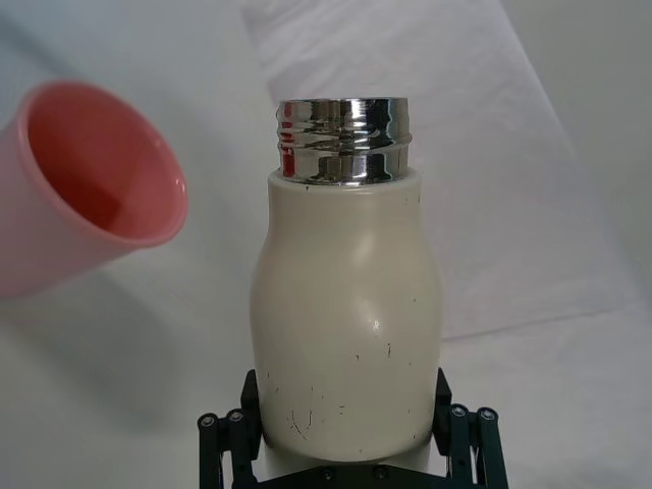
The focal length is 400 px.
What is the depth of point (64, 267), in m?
0.15
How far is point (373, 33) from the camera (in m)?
0.55
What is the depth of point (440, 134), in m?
0.51
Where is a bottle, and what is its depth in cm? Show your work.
Position in the image: (347, 292)
Edges: (346, 99), (346, 460)
Span in pixels = 460 − 99 = 361 px
Physical span ≈ 11.2 cm
Distance = focal length × physical span ÷ span in pixels = 400 × 11.2 ÷ 361 = 12.4 cm
